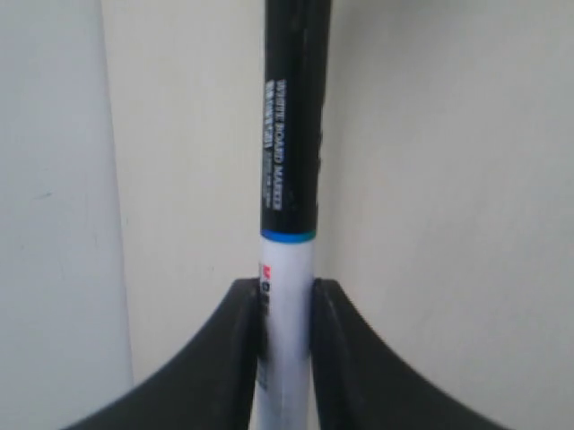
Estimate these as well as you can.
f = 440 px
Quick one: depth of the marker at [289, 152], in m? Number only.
0.098

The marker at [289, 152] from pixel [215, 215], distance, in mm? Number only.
117

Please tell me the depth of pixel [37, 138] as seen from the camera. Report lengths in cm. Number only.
24.5

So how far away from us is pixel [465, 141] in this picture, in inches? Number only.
4.1

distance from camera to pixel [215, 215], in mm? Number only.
209

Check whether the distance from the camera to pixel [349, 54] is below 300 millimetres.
yes

